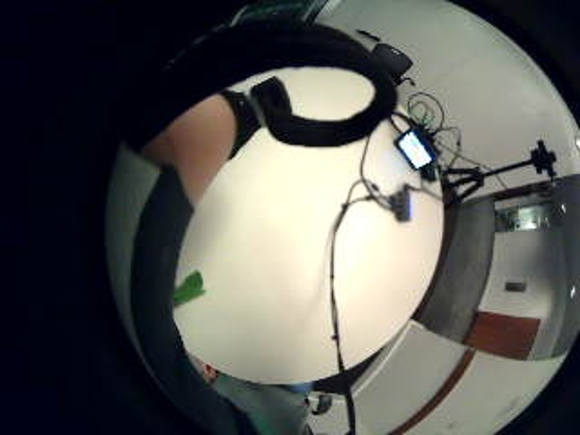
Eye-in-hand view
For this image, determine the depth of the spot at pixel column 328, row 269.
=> Approximately 29.9 centimetres.
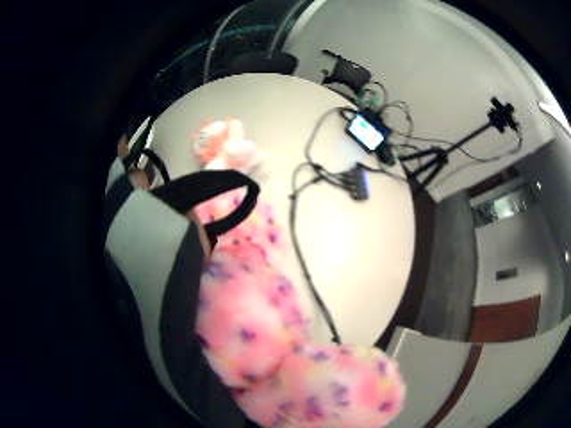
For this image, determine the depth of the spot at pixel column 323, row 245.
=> Approximately 27.2 centimetres.
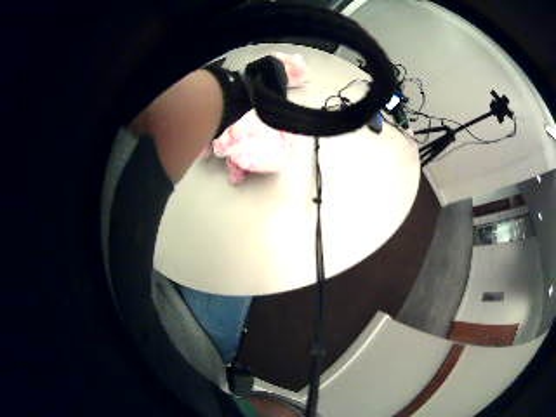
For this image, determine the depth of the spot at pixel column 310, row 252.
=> Approximately 21.3 centimetres.
